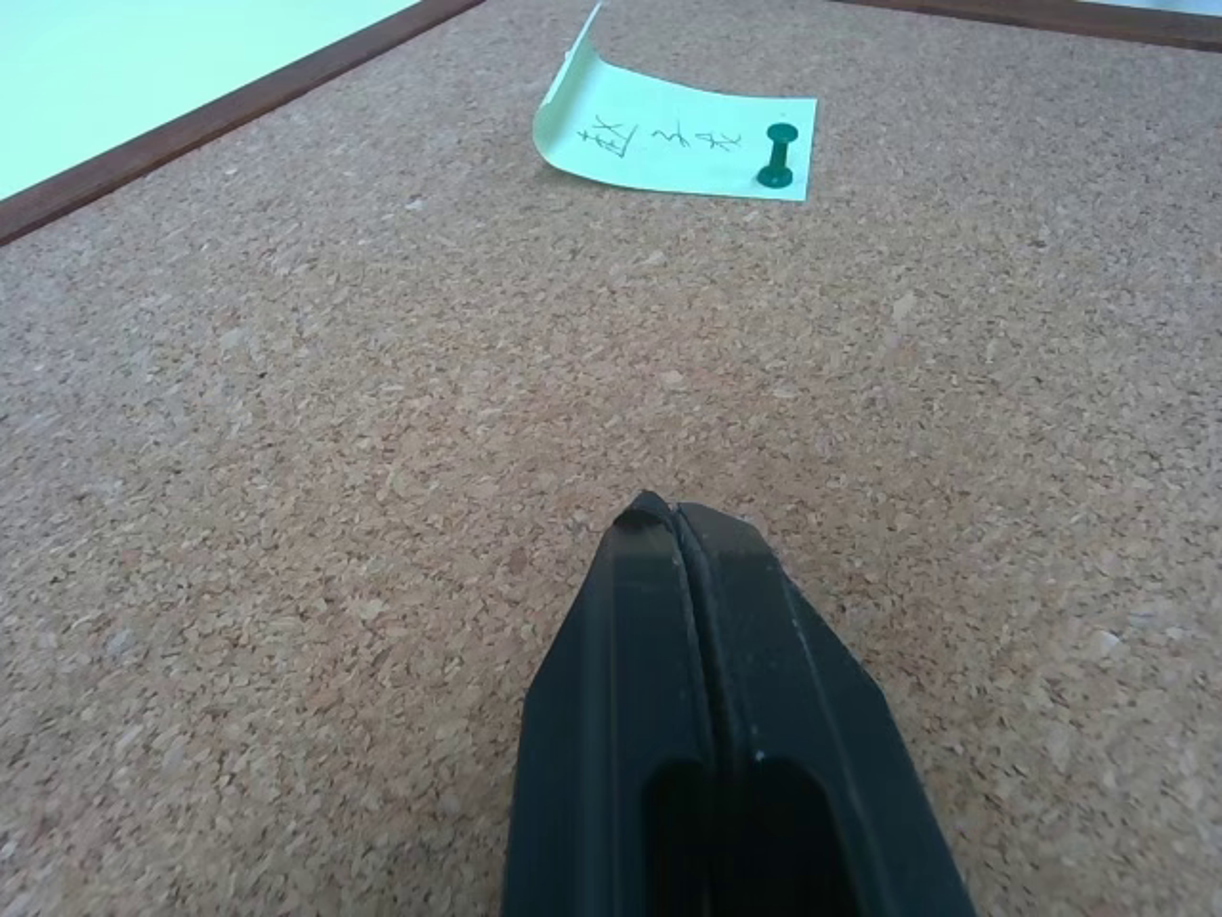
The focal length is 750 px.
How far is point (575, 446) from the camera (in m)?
0.12
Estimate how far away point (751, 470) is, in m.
0.12
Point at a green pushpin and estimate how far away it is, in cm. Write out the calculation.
Pixel: (778, 159)
Edge pixels: (774, 188), (780, 123)
Apparent span = √((780 - 774)² + (188 - 123)²) = 65 px
Physical span ≈ 1.4 cm
Depth = focal length · physical span / apparent span = 750 · 1.4 / 65 = 16.2 cm
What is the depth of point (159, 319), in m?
0.15
